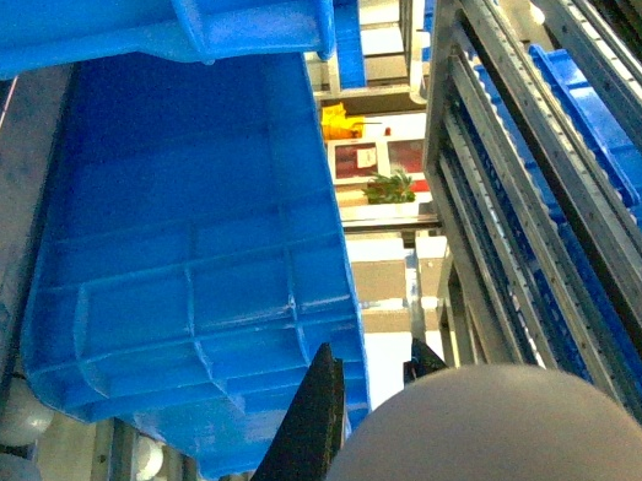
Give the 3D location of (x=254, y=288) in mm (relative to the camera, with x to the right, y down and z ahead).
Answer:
(-32, 23, 237)

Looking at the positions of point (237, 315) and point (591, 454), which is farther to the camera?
point (237, 315)

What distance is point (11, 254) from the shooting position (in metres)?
0.231

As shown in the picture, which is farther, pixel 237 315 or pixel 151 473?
pixel 151 473

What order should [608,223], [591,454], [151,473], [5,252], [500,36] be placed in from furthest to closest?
[500,36] > [608,223] > [151,473] > [5,252] > [591,454]

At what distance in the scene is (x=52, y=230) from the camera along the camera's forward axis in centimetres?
26.9

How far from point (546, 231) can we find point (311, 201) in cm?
68.3

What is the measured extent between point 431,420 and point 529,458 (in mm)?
14

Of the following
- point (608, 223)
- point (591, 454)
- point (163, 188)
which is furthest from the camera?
point (608, 223)

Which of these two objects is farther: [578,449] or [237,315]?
[237,315]

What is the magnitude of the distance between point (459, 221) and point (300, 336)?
42.63 inches

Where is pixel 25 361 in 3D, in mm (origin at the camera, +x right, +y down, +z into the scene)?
(-144, 59, 239)

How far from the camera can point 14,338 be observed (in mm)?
228

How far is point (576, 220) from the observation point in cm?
66.9

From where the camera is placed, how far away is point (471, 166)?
3.592ft

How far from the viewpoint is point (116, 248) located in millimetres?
258

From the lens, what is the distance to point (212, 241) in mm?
253

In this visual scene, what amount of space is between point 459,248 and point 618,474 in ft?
3.934

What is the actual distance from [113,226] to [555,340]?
33.39 inches

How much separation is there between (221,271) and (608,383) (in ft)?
2.105

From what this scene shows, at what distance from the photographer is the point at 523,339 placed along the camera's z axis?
3.328 ft

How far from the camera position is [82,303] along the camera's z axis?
0.245 metres

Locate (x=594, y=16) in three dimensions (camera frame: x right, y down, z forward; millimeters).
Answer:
(332, -273, 597)
